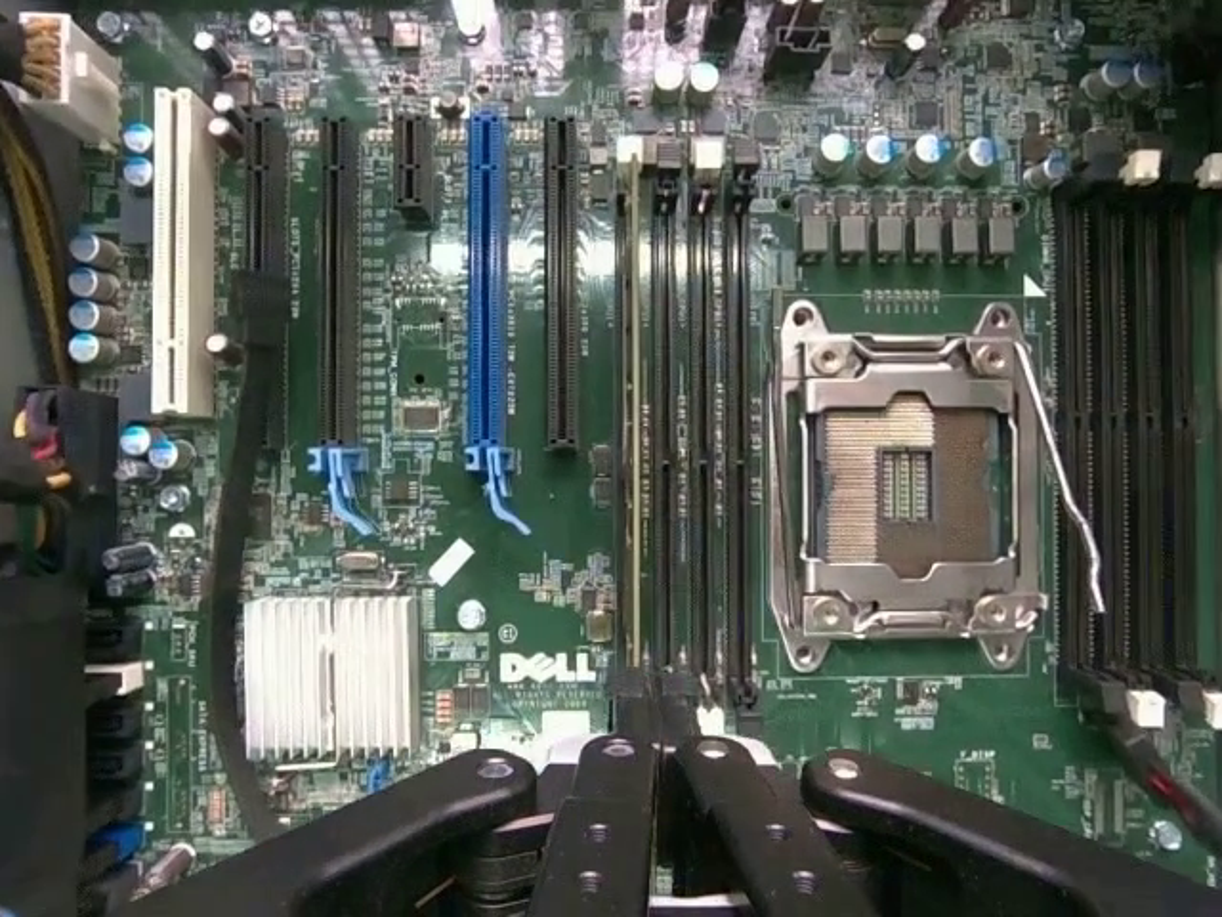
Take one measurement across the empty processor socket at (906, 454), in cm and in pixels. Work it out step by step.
True size ≈ 8.2 cm
Endpoints: (905, 338), (908, 638)
Apparent size = √((908 − 905)² + (638 − 338)²) = 300 px
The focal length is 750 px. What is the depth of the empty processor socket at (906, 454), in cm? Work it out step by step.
Distance from the camera = focal length × true size / apparent size = 750 × 8.2 / 300 = 20.5 cm
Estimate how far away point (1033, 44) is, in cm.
21.3
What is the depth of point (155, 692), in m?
0.207
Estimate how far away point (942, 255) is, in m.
0.211
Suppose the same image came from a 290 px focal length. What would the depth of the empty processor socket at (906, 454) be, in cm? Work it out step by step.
Distance from the camera = focal length × true size / apparent size = 290 × 8.2 / 300 = 7.9 cm
